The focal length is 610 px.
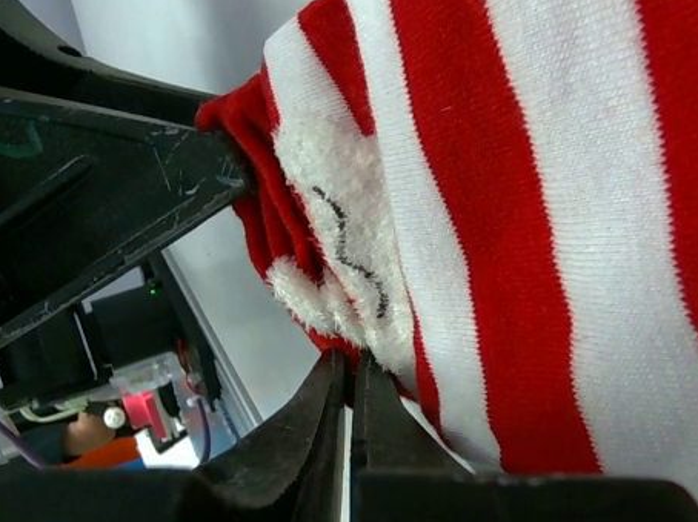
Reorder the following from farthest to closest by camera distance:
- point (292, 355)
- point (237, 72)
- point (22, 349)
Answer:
1. point (22, 349)
2. point (292, 355)
3. point (237, 72)

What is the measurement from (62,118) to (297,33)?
64mm

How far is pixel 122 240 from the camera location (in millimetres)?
147

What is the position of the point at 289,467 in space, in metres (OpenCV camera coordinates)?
(-0.007, 0.026, 0.076)

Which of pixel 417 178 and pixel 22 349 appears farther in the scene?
pixel 22 349

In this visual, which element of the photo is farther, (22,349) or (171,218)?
(22,349)

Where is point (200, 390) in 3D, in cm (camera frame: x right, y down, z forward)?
(-12.3, 10.8, 50.4)

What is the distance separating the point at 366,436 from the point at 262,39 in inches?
4.78

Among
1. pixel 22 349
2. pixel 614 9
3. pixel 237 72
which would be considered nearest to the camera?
pixel 614 9

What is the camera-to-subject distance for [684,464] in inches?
2.80

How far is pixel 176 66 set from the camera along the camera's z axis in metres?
0.274

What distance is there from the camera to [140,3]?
0.992ft

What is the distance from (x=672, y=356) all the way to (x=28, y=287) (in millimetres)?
151

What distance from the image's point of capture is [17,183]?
149 mm

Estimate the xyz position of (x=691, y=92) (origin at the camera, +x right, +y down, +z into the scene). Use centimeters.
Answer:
(3.4, -1.7, 5.8)

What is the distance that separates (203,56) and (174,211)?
0.358ft

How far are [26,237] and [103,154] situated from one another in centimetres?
3.4

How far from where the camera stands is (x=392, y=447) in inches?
3.28

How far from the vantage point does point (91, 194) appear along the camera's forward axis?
14.5 centimetres

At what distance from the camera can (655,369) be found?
68 mm

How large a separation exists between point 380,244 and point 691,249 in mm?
59

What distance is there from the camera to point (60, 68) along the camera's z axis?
177 millimetres

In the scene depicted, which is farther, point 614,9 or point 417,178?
point 417,178
